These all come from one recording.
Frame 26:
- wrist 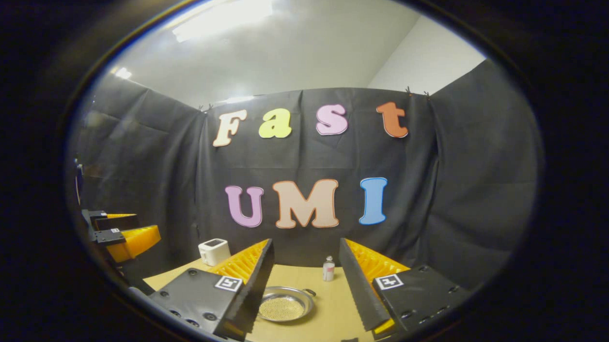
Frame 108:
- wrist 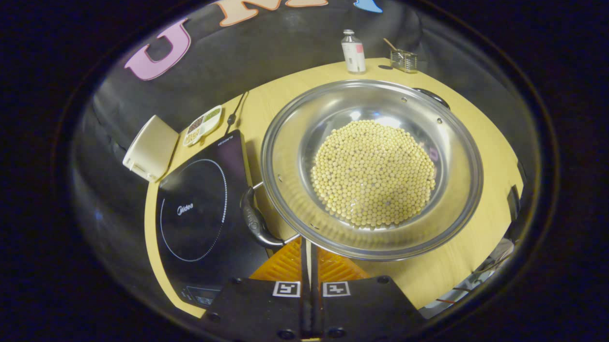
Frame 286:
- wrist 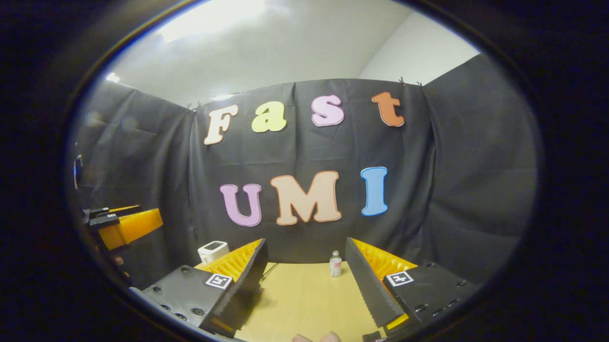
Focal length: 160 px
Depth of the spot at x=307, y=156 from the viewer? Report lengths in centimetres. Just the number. 84.6
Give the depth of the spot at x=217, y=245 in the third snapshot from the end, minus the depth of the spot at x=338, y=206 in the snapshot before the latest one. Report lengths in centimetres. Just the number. 57.1
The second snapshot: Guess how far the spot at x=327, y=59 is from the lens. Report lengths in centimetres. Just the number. 45.0
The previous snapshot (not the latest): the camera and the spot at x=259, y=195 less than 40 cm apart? yes
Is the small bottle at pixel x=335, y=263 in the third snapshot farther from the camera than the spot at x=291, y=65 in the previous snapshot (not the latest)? yes
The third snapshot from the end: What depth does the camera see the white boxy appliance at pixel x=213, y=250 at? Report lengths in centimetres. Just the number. 70.8
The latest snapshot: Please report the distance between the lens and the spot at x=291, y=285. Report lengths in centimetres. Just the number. 59.3
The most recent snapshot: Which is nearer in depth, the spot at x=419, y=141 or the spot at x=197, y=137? spot at x=419, y=141
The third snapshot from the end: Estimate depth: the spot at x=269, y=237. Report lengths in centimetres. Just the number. 87.4
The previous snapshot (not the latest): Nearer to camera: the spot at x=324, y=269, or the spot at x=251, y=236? spot at x=324, y=269
